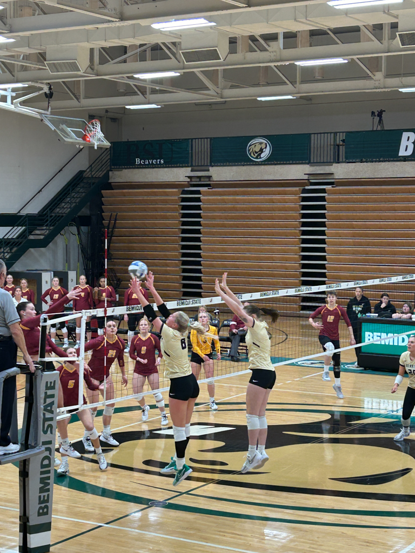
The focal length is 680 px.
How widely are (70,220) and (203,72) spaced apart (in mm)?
7491

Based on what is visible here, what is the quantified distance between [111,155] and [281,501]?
21.6 m

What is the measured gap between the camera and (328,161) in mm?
23484

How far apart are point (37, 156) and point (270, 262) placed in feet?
32.4

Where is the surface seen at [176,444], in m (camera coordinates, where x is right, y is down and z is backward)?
(-0.34, 1.83, -7.46)

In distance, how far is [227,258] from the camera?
25.5 metres

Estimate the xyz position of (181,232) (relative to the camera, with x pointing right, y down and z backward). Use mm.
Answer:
(-1022, -1717, -26688)

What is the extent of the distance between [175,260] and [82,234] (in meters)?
3.93

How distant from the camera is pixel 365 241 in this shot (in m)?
22.9

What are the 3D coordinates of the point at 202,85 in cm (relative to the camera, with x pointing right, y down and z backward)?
(-18, -748, -2680)

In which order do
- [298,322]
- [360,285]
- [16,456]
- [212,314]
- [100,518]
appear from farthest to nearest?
[298,322], [212,314], [360,285], [100,518], [16,456]

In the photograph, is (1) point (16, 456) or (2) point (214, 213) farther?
(2) point (214, 213)

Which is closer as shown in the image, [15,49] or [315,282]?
[15,49]

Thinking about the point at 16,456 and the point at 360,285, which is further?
the point at 360,285

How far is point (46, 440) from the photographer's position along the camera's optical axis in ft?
21.2

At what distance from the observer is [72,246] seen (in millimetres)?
27281

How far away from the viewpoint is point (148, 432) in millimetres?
10539

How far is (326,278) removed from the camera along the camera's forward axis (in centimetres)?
2370

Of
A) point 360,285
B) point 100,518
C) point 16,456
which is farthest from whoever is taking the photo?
point 360,285

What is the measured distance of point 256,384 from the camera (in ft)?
25.8

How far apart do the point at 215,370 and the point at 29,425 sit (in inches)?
347

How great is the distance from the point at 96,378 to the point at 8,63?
15829 mm

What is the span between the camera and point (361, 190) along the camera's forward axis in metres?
23.0
